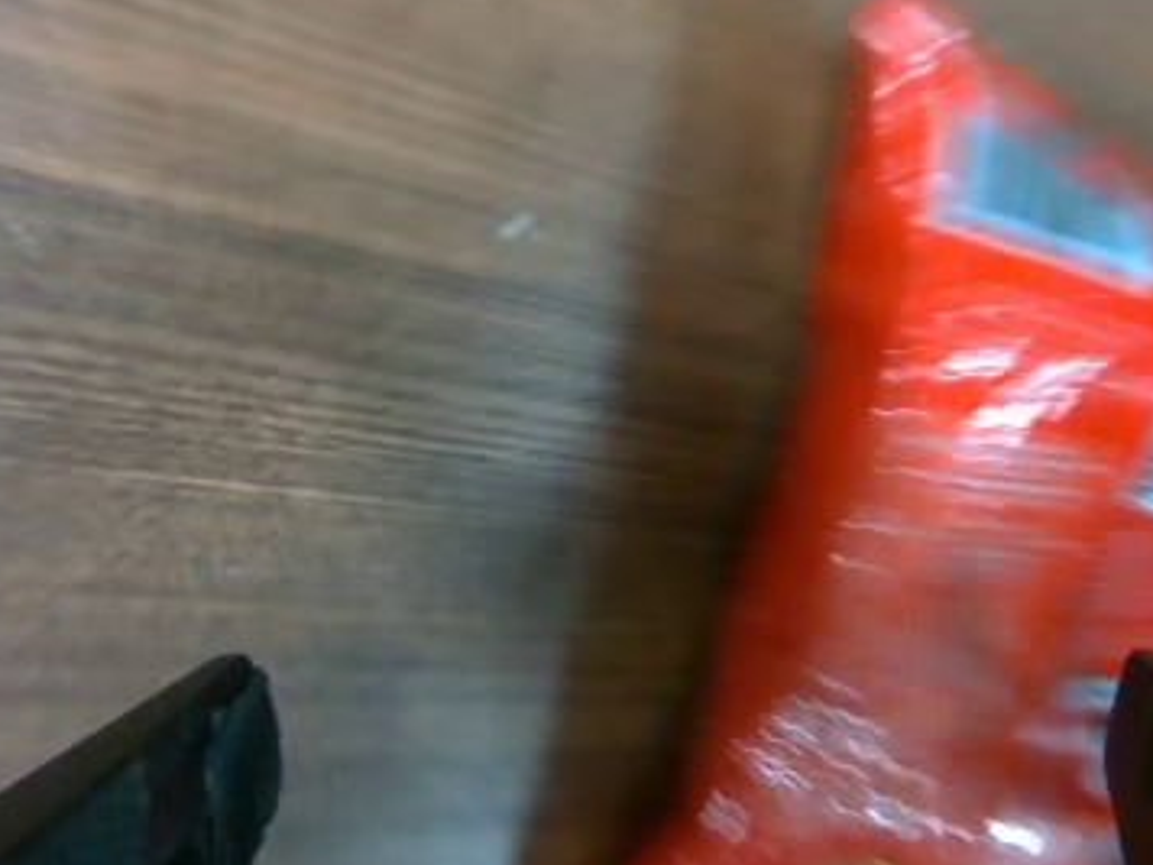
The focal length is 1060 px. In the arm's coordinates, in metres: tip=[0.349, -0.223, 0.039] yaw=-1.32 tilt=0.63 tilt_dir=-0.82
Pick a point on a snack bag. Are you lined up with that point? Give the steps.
Snack bag: pixel (1050, 364)
Where the gripper would land if lowered straight down: (474, 539)
Gap right in the picture ≈ 0.068 m
Gap up in the picture ≈ 0.023 m
Picture right, in the arm's axes = (cos(yaw), sin(yaw)) = (cos(-1.32), sin(-1.32)) = (0.248, -0.969)
Picture up, in the arm's axes = (-sin(yaw), cos(yaw)) = (0.969, 0.248)
Move = gap right * picture right + gap up * picture up = 0.068 * (0.248, -0.969) + 0.023 * (0.969, 0.248) = (0.039, -0.060) m
Target = tip + move = (0.349, -0.223) + (0.039, -0.060) = (0.388, -0.283) m
Distance to move = sqrt(0.039^2 + (-0.060)^2) = 0.072 m
Lined up (within 0.02 m)? 0.072 >= 0.02, so no
